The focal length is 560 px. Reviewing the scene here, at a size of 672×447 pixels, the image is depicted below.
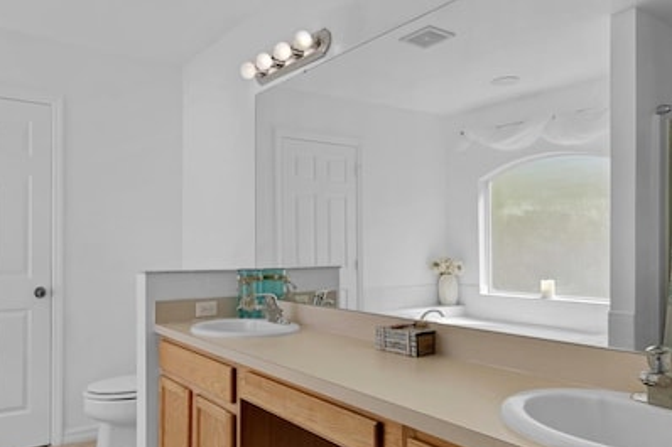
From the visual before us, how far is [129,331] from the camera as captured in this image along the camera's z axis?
3.42 meters

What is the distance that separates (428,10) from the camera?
2.17 metres

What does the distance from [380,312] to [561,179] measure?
82cm

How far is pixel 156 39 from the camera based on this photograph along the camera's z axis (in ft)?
10.9

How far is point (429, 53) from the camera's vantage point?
213 centimetres

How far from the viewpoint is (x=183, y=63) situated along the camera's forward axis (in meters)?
3.72

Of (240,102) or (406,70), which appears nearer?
(406,70)

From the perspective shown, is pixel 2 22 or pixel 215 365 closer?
pixel 215 365

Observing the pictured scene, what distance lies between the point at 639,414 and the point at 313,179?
1.61 metres

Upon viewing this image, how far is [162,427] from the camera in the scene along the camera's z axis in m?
2.41

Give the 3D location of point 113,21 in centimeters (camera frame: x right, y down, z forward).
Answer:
(-125, -114, 305)

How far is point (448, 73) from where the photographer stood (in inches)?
80.2

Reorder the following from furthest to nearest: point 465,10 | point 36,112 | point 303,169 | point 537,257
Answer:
point 36,112, point 303,169, point 465,10, point 537,257

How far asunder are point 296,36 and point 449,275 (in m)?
1.40

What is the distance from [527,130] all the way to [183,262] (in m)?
2.58

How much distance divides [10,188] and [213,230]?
1.20 metres

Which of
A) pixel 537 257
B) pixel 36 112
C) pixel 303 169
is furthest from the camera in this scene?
pixel 36 112

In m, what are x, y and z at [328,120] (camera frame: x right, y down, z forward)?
(-0.04, -0.45, 2.51)

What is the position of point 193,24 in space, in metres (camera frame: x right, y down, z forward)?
(-0.83, -1.14, 3.16)

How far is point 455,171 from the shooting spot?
1.93 m

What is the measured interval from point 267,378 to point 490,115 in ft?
3.58

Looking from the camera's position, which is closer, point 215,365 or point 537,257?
point 537,257

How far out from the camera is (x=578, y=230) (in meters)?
1.60
